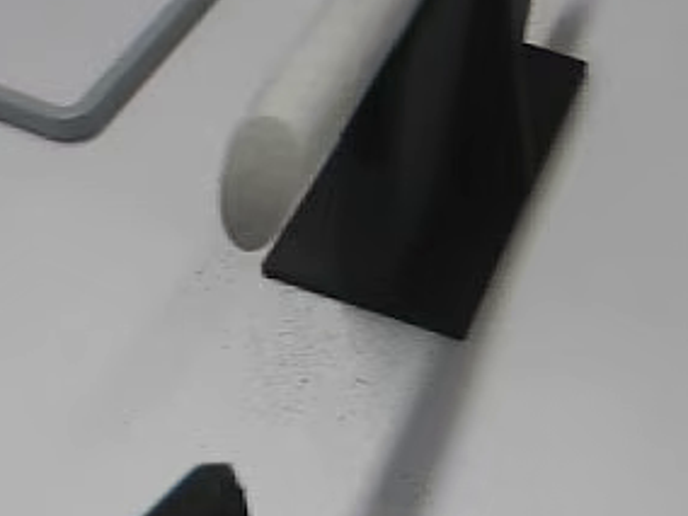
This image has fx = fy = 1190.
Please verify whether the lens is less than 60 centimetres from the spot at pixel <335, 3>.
Yep.
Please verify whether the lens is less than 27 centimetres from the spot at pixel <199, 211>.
Nope.
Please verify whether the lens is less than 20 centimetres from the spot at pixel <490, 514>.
Nope.
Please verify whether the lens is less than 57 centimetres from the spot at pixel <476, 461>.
Yep.
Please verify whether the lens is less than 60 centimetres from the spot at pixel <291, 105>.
Yep.
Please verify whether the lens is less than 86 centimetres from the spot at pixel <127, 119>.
Yep.
